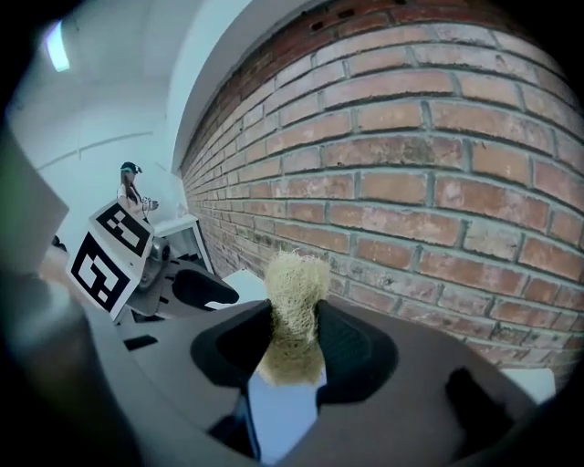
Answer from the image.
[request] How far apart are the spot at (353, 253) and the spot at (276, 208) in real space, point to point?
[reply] 245 millimeters
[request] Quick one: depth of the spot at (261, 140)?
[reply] 356 millimeters
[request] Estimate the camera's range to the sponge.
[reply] 96 millimeters
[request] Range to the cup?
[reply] I'd need a view that shows the cup, and this one doesn't.
